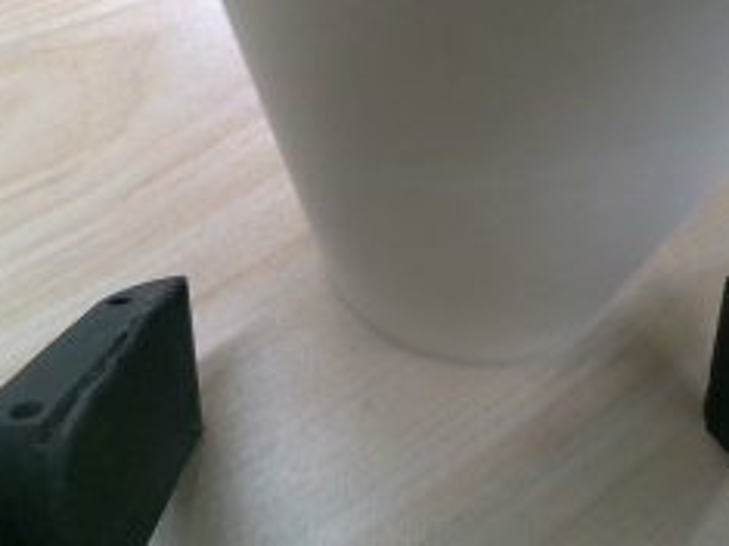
> checking depth order, pixel (643, 473) or pixel (438, 228) nearer the camera?
Options: pixel (438, 228) | pixel (643, 473)
pixel (438, 228)
> Pixel (513, 262) and pixel (497, 383): which of them is farther from the lens?
Options: pixel (497, 383) | pixel (513, 262)
pixel (497, 383)
> How far back from the lens is pixel (314, 162)?
Options: 6.2 centimeters | 2.9 centimeters
6.2 centimeters
> Is the camera more than 4.1 centimeters away from pixel (383, 420)?
Options: Yes | No
Yes
> Estimate the true distance between pixel (383, 420) and pixel (597, 181).
Options: 6.0 centimeters | 11.1 centimeters
6.0 centimeters
> How much distance separates the camera from pixel (597, 181)?
Options: 8.1 centimeters | 3.3 centimeters | 5.2 centimeters | 12.8 centimeters
5.2 centimeters
> Pixel (513, 262) is how far from pixel (643, 473)?
Options: 13.5 centimeters | 8.4 centimeters | 5.2 centimeters
5.2 centimeters
> Distance from pixel (497, 383) to pixel (438, 228)?
Options: 5.1 centimeters | 2.6 centimeters | 1.3 centimeters | 9.8 centimeters
5.1 centimeters
